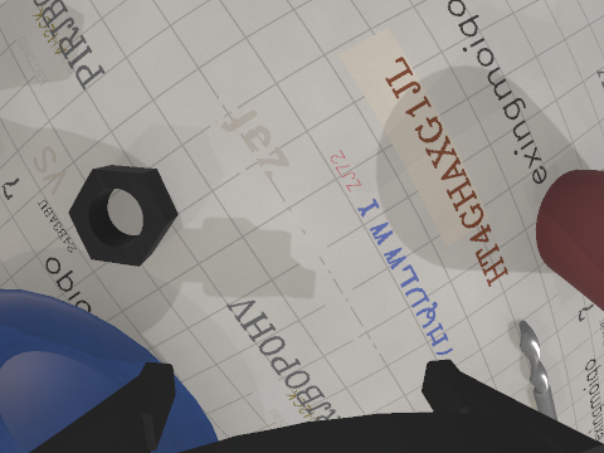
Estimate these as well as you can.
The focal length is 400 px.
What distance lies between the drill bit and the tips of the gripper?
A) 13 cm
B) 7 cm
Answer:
A
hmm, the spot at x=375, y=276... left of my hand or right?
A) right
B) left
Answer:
A
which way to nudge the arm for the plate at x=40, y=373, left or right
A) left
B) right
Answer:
A
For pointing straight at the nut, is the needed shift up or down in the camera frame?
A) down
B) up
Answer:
B
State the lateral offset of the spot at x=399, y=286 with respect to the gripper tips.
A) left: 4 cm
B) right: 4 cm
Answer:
B
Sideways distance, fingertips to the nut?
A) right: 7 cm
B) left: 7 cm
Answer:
B
